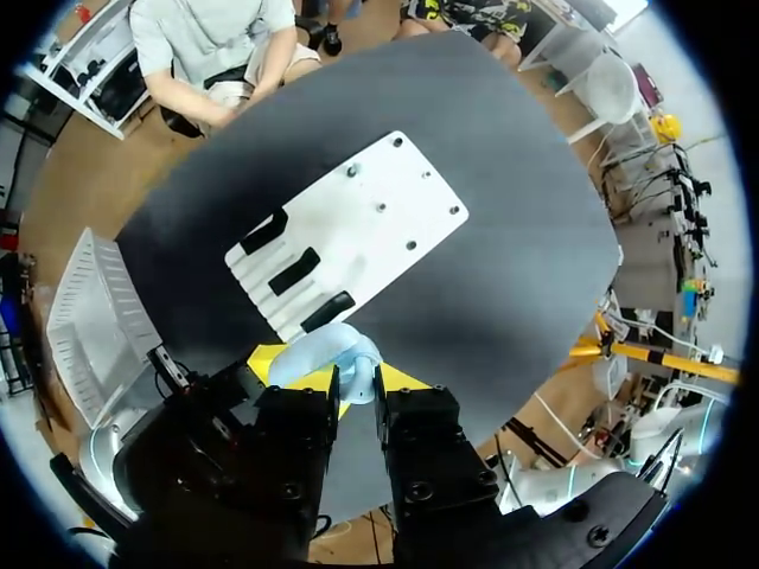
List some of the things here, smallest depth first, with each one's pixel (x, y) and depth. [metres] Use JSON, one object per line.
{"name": "yellow sheet", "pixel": [260, 360], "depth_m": 0.116}
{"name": "black plastic part", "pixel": [340, 302], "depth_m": 0.275}
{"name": "black plastic part", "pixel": [261, 237], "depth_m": 0.275}
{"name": "black plastic part", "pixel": [307, 262], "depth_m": 0.276}
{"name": "white board", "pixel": [376, 215], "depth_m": 0.309}
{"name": "black plastic part", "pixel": [525, 434], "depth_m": 0.665}

